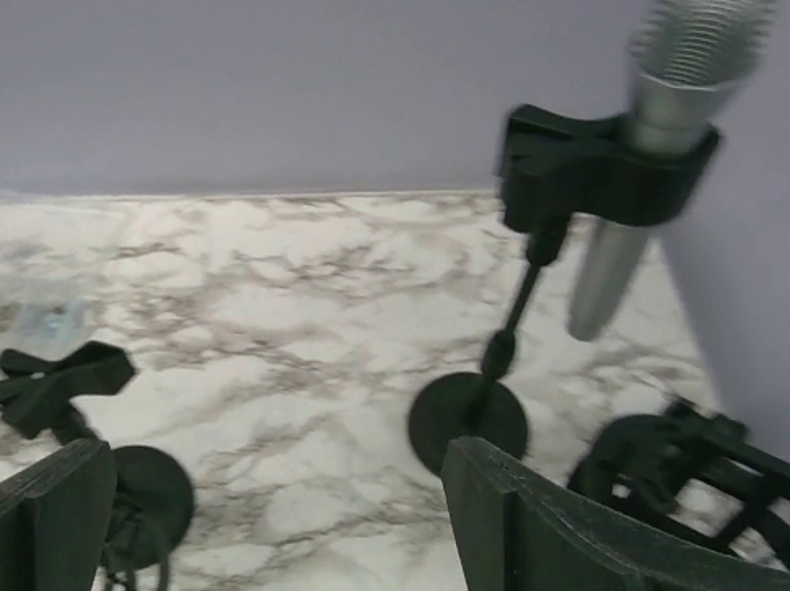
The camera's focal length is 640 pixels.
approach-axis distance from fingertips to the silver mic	17.0 centimeters
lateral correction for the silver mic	right: 15.9 centimeters
